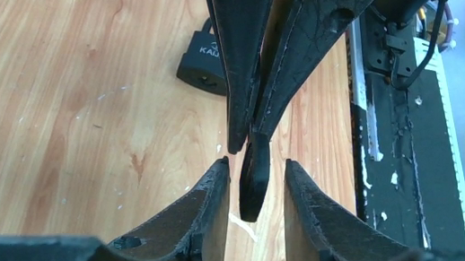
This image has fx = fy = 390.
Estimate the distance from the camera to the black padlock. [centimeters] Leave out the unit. 34.3
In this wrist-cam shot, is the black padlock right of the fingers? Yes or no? no
